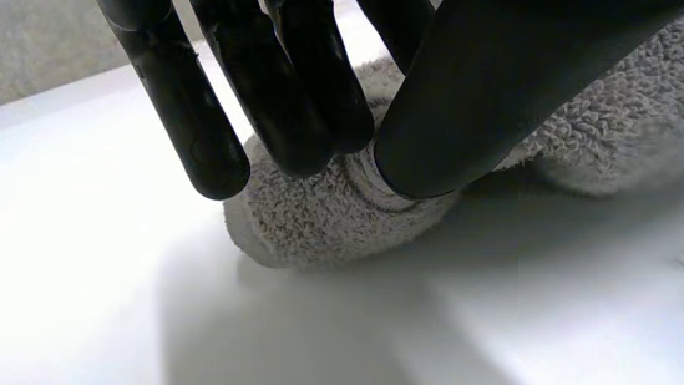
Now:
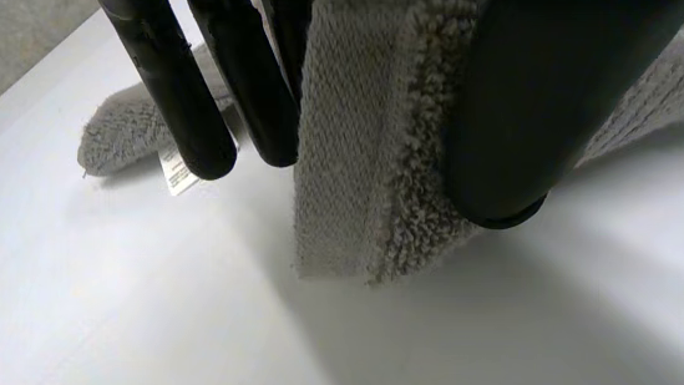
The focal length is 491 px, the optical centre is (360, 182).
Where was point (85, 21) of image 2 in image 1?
[68, 84]
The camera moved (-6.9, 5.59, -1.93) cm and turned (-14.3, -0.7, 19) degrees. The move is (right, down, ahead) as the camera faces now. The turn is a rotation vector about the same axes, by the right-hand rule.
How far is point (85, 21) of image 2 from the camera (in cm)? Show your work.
Match in image 1: (68, 84)
Lens distortion: small
Corrected for the turn = (68, 84) rotated by (14.3, 0.7, -19) degrees = (22, 60)
Shift in x = 22 - 85 = -63 px
Pixels from centre = 22 - 360 = -338 px
Depth = (focal length * move right - pixels from centre * move ahead) / shift = (491 * (-6.9) - (-338) * (-1.93)) / (-63) = (-3387.9 - 652.34) / (-63) = -4040.24 / (-63) = 64.1 cm
